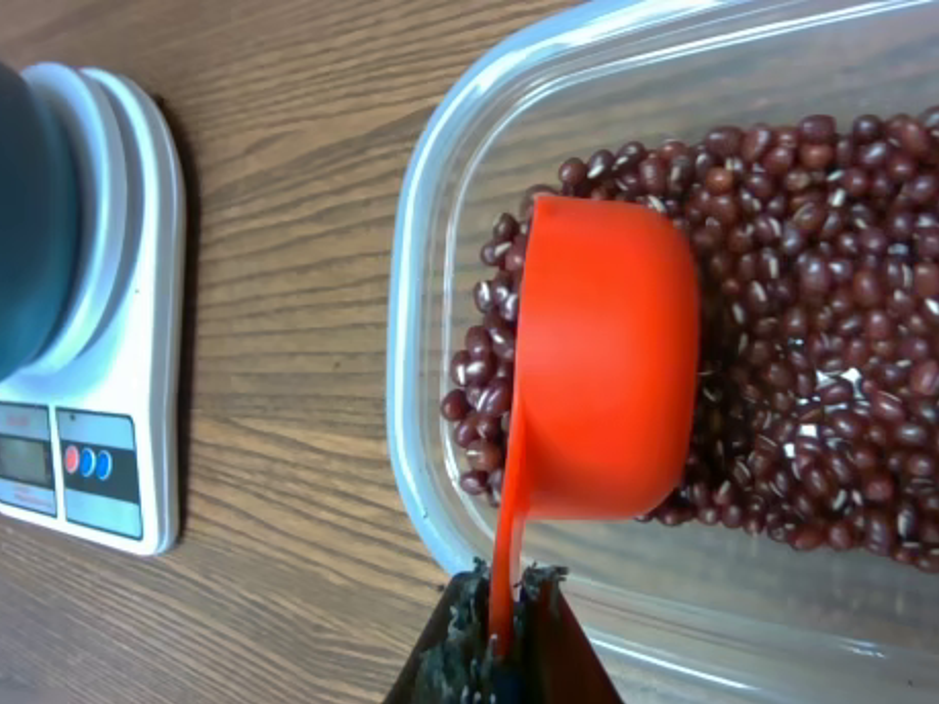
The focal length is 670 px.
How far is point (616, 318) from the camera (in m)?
0.11
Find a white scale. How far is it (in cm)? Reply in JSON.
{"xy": [78, 416], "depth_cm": 30.3}
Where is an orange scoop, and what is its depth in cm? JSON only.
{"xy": [610, 283], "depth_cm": 11.3}
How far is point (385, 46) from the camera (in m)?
0.24
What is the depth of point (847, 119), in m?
0.16
